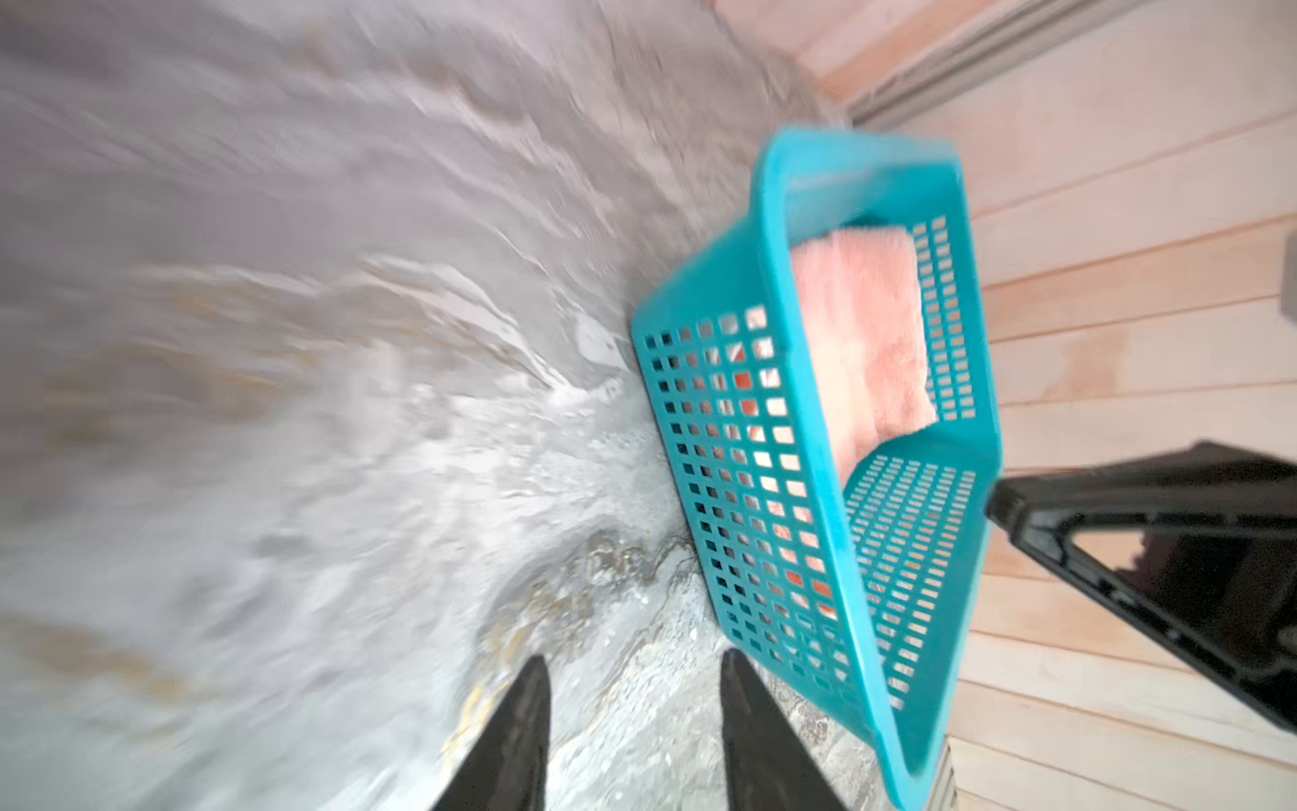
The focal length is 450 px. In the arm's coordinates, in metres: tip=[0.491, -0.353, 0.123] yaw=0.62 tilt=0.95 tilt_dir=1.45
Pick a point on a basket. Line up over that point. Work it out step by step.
Basket: pixel (737, 457)
Going straight down, the gripper lands at: (443, 606)
Gap right in the image ≈ 0.102 m
Gap up in the image ≈ 0.053 m
Image right, in the arm's axes = (cos(yaw), sin(yaw)) = (cos(0.62), sin(0.62)) = (0.814, 0.581)
Image up, in the arm's axes = (-sin(yaw), cos(yaw)) = (-0.581, 0.814)
Move = gap right × image right + gap up × image up = 0.102 × (0.814, 0.581) + 0.053 × (-0.581, 0.814) = (0.052, 0.102) m
New position = tip + move = (0.491, -0.353) + (0.052, 0.102) = (0.543, -0.251) m
Distance to move = √(0.052² + 0.102²) = 0.114 m
Lined up to begin with (within 0.02 m)? 0.114 ≥ 0.02, so no
